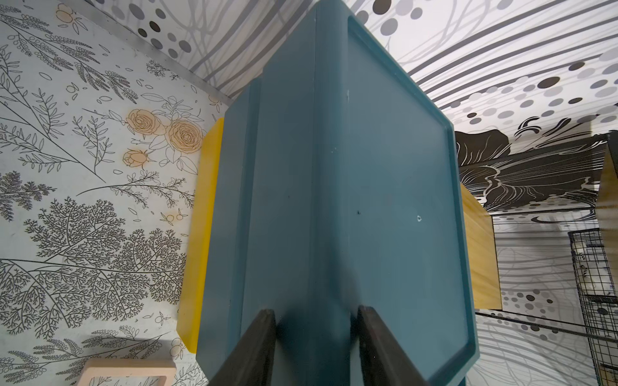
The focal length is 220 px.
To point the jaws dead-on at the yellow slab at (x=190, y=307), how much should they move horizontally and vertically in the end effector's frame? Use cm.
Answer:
left 11.5, down 9.2
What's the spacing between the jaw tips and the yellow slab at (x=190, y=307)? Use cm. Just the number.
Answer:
16.4
